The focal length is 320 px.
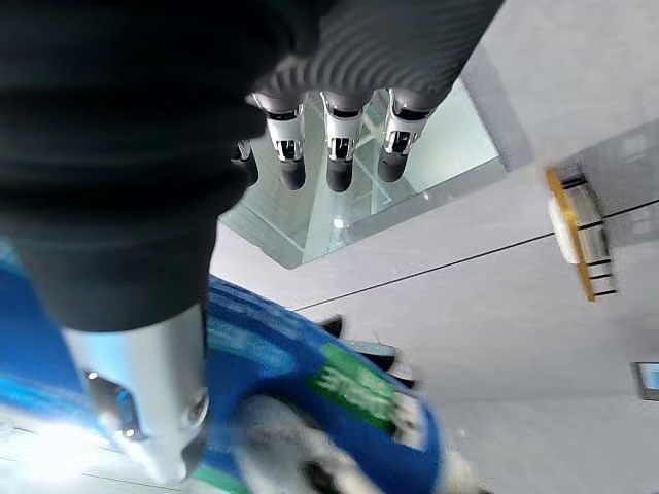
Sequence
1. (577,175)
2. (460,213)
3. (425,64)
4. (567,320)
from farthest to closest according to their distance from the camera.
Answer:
1. (567,320)
2. (460,213)
3. (577,175)
4. (425,64)

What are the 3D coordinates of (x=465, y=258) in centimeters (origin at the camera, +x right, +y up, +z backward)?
(36.3, 0.8, -76.5)

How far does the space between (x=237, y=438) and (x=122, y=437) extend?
0.153ft

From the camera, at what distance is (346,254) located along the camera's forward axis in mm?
863

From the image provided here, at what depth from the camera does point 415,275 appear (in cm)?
85.1

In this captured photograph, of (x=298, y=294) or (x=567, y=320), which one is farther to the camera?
(x=298, y=294)

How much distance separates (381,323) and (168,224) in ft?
3.478

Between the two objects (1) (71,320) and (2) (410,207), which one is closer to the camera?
(1) (71,320)

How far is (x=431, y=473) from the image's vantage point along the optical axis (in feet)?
0.492

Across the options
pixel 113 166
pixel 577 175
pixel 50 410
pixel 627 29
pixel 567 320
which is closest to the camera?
pixel 113 166

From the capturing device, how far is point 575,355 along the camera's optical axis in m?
0.988

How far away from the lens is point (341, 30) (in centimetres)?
7.0

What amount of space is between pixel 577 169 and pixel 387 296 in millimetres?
530

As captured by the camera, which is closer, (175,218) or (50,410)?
(175,218)

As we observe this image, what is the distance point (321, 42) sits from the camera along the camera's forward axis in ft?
0.234

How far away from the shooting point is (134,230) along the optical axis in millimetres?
60

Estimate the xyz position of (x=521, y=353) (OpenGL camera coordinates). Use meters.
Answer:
(0.674, -0.295, -1.043)

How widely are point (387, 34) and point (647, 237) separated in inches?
32.16

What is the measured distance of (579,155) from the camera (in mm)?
515

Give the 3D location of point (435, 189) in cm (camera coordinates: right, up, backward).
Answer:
(23.8, 14.1, -63.0)

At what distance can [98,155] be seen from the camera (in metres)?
0.052

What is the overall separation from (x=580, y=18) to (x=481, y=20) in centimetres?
48.8

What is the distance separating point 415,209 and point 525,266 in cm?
30.3
